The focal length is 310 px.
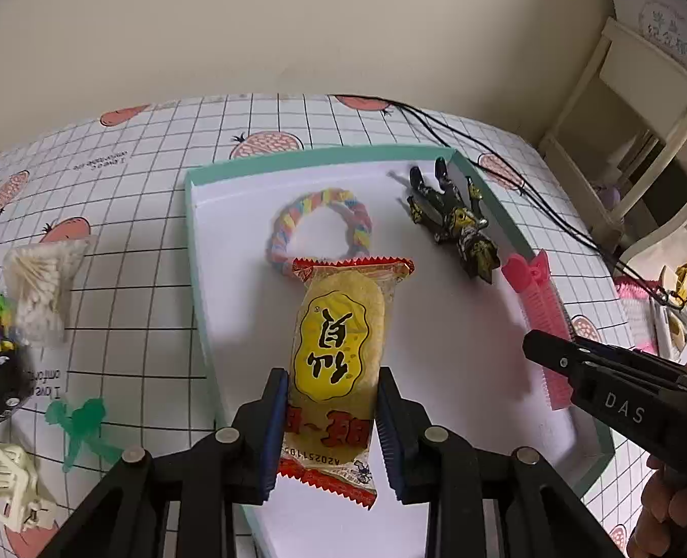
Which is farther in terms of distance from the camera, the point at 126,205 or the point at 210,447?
the point at 126,205

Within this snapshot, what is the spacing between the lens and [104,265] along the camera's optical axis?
0.172m

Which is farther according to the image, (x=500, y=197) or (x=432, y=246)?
(x=500, y=197)

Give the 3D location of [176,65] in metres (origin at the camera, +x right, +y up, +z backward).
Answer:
(-0.208, 0.280, -0.288)

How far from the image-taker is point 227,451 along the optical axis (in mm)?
67

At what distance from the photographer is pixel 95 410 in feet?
0.358

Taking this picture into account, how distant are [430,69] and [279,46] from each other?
8.19 inches

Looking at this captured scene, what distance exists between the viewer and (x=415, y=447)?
73mm

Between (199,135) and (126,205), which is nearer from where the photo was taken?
(126,205)

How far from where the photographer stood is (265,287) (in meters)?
0.183

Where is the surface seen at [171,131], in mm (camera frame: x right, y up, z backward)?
(-171, 153, -255)

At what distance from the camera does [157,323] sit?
0.528 ft

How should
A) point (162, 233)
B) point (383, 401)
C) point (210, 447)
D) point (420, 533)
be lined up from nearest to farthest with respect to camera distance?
point (210, 447), point (383, 401), point (420, 533), point (162, 233)

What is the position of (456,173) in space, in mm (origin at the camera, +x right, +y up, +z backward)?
(105, 97, -263)

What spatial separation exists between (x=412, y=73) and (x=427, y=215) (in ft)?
0.900

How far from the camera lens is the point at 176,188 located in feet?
0.712

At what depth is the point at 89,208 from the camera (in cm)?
19.3

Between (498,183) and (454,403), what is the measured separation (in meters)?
0.245

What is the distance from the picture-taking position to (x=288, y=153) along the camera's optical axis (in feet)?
0.691

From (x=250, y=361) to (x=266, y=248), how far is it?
0.075 metres

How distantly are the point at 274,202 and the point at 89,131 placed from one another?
10.89 inches

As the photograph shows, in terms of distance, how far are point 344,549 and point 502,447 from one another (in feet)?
0.369

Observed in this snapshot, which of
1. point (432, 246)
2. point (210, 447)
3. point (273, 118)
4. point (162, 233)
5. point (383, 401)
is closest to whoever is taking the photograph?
point (210, 447)
